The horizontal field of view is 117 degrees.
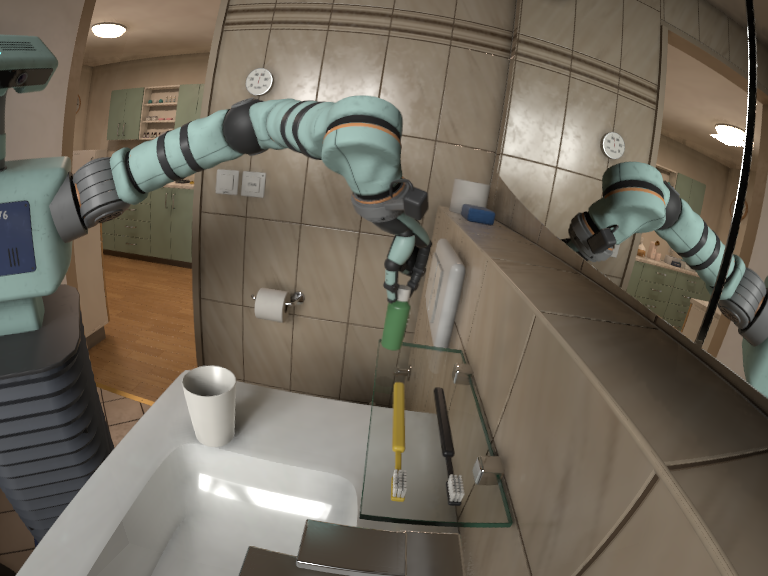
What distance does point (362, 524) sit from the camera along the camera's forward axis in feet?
1.317

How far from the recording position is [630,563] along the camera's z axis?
0.414ft

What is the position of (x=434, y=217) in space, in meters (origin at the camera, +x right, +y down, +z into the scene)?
(0.165, -0.230, 1.209)

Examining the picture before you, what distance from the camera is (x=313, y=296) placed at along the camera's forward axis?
1311 millimetres

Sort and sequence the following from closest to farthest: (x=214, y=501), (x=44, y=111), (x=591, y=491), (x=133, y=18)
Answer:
(x=591, y=491) → (x=214, y=501) → (x=44, y=111) → (x=133, y=18)

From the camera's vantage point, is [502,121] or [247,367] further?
[247,367]

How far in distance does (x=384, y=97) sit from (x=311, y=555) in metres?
1.182

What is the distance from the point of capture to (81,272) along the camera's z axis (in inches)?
67.35

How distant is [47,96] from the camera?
958 millimetres

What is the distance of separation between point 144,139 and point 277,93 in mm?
3405

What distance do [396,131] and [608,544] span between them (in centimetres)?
36.8

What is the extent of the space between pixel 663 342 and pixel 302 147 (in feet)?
1.434

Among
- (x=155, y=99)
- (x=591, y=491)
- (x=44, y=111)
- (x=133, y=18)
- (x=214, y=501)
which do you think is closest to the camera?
(x=591, y=491)

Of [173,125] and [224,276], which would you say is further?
[173,125]

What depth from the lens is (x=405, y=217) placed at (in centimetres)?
41.3

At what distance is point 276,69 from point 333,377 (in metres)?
1.131

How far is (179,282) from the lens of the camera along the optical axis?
10.220 feet

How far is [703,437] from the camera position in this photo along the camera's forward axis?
6.03 inches

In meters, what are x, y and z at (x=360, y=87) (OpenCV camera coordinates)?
(-0.075, -0.637, 1.082)

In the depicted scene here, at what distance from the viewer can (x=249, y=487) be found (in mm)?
476

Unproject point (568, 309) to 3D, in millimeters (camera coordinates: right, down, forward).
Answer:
(185, 22, 348)

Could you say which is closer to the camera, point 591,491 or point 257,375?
point 591,491

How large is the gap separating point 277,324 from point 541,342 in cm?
117.4
